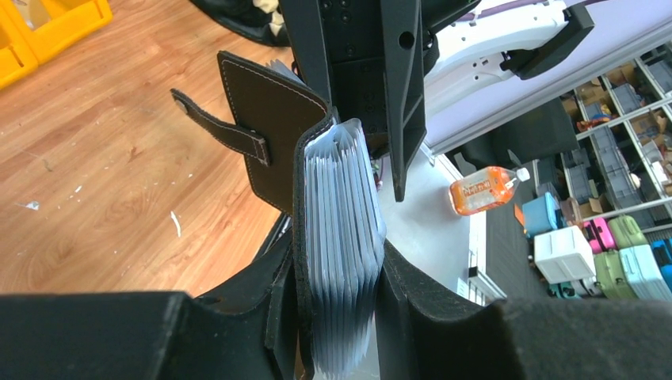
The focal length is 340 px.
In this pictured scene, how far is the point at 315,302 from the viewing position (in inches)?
3.96

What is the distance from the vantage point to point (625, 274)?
3560mm

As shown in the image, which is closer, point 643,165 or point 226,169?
point 226,169

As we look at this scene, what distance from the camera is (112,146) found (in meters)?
0.41

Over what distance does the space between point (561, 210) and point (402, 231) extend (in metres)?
4.53

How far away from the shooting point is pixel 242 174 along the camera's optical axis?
1.704 ft

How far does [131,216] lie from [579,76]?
897mm

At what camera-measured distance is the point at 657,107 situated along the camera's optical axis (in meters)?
4.23

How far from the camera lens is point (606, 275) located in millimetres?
3703

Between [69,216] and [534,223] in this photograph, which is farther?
[534,223]

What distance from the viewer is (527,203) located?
14.565 feet

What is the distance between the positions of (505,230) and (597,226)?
1.37 metres

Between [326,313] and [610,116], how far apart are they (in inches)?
237.40

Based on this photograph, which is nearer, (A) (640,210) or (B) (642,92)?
(A) (640,210)

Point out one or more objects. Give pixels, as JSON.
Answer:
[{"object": "card holder", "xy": [281, 134]}]

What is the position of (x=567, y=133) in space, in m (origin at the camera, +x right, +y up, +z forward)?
(1.629, 0.436, 2.453)

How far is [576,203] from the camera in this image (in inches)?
172.49

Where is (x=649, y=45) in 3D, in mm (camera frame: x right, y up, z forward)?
(611, 294, 673)
